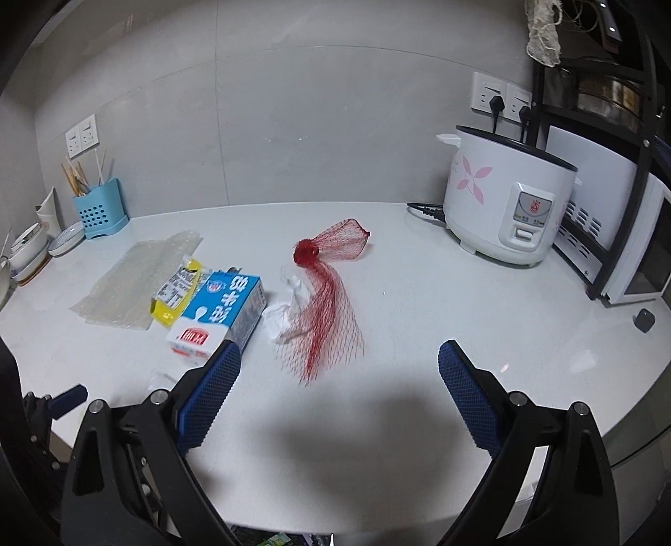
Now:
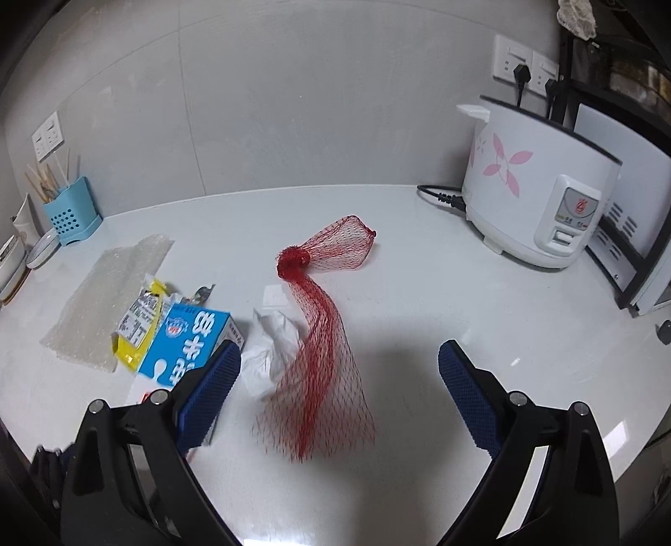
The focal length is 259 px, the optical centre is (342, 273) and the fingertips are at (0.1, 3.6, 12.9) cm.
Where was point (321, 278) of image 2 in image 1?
[328, 263]
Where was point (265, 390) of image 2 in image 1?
[283, 330]
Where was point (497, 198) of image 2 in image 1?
[467, 207]
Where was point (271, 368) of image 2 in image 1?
[289, 315]
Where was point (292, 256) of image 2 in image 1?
[306, 245]
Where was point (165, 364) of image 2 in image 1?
[205, 309]
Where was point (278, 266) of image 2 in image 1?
[295, 253]
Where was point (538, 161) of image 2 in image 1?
[497, 173]
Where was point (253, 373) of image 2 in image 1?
[274, 322]
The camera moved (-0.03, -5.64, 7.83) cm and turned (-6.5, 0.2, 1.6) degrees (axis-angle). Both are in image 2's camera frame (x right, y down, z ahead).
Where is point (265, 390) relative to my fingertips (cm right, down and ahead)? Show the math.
In image 1: (283, 330)
Lens distortion: too large to triangulate
Depth ≈ 18.0 cm
Right of the camera ≈ -5.9 cm
Down from the camera ≈ 9.1 cm
From the fingertips = (right, down, depth) - fingertips = (-5.9, 9.1, 18.0) - (0.1, 3.6, 12.9) = (-6.0, 5.5, 5.1) cm
Between the fingers? no
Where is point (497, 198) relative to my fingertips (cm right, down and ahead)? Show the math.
In image 1: (467, 207)
Lens distortion: too large to triangulate
Depth ≈ 26.8 cm
Right of the camera ≈ 19.2 cm
Down from the camera ≈ -9.2 cm
From the fingertips = (right, down, depth) - fingertips = (19.2, -9.2, 26.8) - (0.1, 3.6, 12.9) = (19.1, -12.8, 13.9) cm
Between the fingers? no
